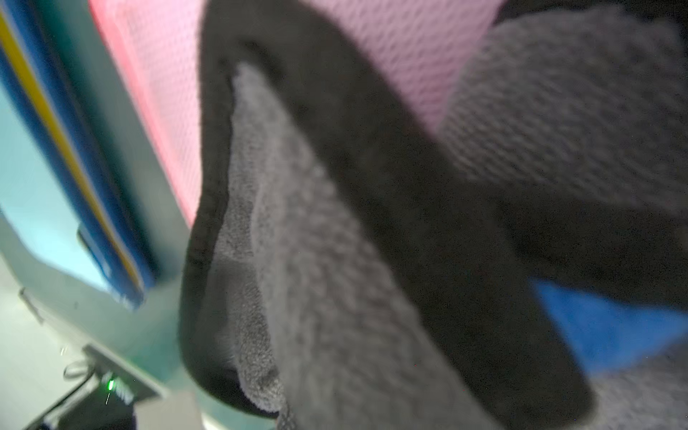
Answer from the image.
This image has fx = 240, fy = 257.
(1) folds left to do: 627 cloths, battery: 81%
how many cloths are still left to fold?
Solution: There are 627 cloths left to fold.
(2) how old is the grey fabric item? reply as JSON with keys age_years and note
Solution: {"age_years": null, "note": "can't tell the fabric's age from a photo"}
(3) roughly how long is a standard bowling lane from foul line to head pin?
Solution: It's 60 feet, or about 18.3 m, from the foul line to the head pin.
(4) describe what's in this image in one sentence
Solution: A blurry close-up of grey fuzzy fabric with dark edging, with a pink mesh-textured surface behind it and a blue and yellow striped edge off to the left.
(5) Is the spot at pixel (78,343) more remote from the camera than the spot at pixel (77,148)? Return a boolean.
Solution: true
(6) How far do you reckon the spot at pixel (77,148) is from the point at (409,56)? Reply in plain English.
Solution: Straight-line distance, the spot at pixel (77,148) to the point at (409,56): 17 centimeters.
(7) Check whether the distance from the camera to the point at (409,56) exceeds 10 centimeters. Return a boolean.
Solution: false
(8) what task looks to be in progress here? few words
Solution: Probably handling grey cloth
